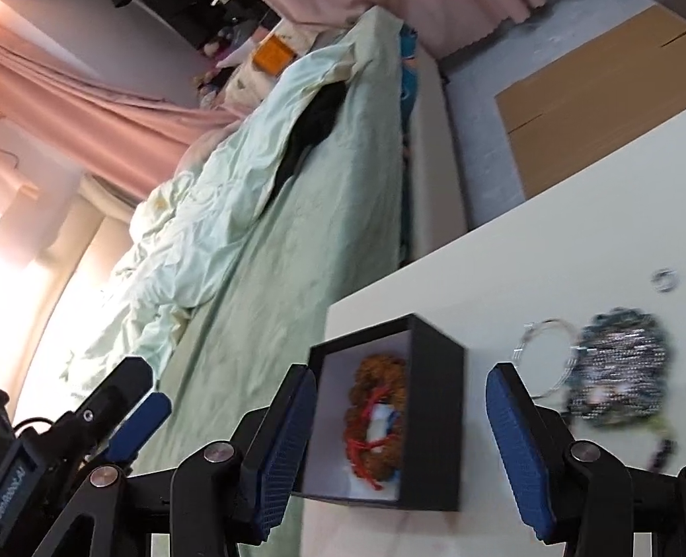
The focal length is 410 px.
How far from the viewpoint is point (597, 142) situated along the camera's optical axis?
0.77 m

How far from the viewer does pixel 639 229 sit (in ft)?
0.66

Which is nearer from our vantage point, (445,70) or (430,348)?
(430,348)

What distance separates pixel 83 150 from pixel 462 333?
2.48 meters

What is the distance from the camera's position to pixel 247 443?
0.09 meters

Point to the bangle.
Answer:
[547,355]

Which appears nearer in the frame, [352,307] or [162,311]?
[352,307]

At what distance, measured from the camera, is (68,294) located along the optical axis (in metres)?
1.89

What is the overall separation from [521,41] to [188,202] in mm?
1345

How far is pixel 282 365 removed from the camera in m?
0.45

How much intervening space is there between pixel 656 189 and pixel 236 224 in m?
0.73

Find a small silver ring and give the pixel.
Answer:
(665,280)

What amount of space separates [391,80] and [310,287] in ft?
2.19

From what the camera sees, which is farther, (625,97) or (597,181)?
(625,97)

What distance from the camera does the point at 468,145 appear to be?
46.08 inches

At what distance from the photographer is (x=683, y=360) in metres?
0.15

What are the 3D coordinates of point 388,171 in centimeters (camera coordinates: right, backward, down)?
(7.6, -68.7, -18.6)

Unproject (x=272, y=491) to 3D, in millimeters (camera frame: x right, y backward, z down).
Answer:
(-16, -77, 44)

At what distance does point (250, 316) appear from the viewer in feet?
1.98

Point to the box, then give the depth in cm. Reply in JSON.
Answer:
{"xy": [438, 410], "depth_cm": 22.7}
